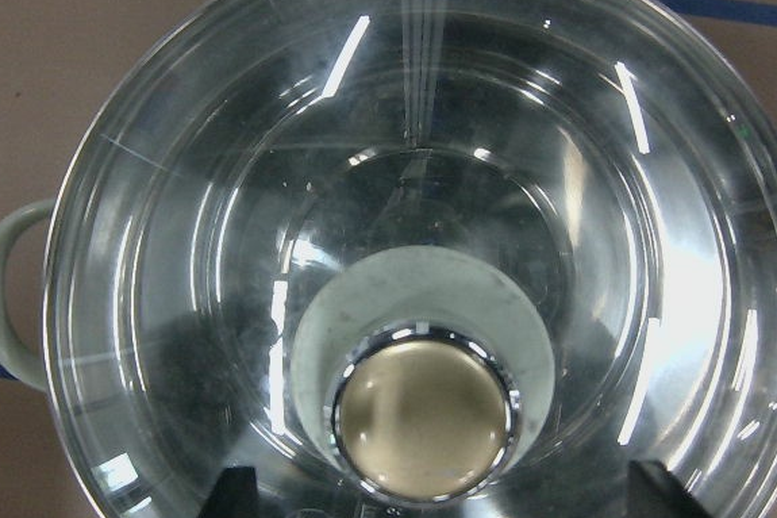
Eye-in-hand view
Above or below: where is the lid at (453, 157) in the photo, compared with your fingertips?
The lid at (453, 157) appears above the fingertips in the photo.
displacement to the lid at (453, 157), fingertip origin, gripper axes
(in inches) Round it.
Should be 1 inch to the right, 4 inches up and 5 inches forward.
